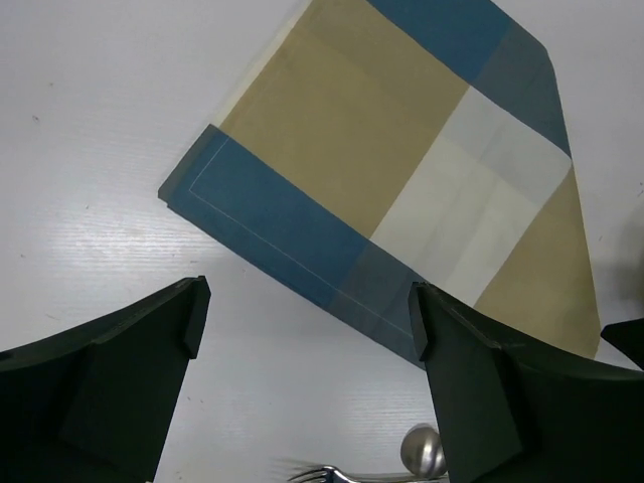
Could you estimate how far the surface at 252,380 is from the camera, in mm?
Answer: 370 mm
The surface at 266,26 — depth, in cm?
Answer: 37 cm
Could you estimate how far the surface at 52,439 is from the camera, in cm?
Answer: 7 cm
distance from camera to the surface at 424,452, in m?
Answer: 0.41 m
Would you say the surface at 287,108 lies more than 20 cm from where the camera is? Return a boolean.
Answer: True
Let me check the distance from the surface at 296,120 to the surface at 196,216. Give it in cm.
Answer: 13 cm
